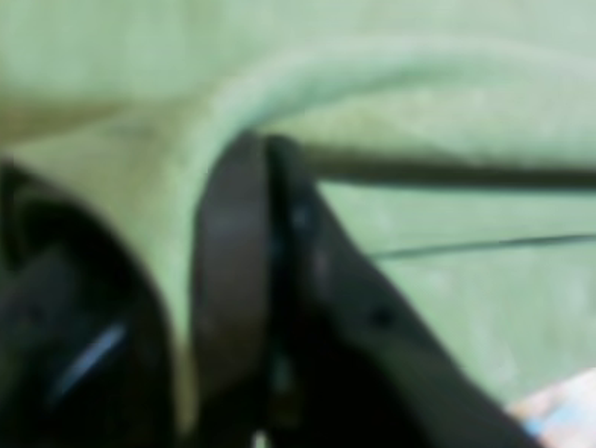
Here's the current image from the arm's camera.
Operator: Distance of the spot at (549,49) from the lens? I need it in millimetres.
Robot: 227 millimetres
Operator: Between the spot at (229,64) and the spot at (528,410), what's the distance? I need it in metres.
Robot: 0.113 metres
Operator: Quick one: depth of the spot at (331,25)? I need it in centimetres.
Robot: 18.3 centimetres
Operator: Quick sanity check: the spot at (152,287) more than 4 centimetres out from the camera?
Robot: Yes
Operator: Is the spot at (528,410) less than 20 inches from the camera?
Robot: Yes
